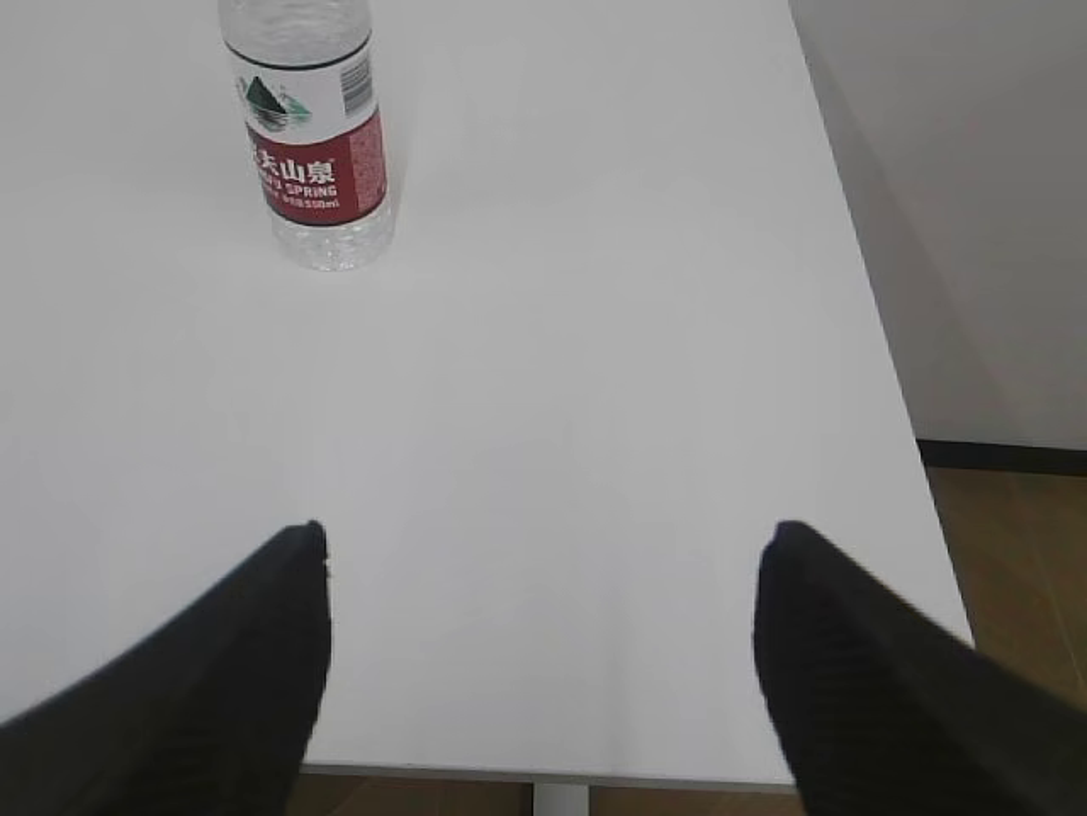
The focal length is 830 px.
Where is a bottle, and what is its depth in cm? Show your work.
Position in the image: (309, 145)
Endpoints: (250, 138), (382, 123)
Span in pixels = sqrt((382 - 250)^2 + (138 - 123)^2) = 133 px
True span: about 6.1 cm
Depth = focal length * true span / span in pixels = 830 * 6.1 / 133 = 38.1 cm
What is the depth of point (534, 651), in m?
0.33
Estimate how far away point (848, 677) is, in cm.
8.9
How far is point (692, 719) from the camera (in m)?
0.32
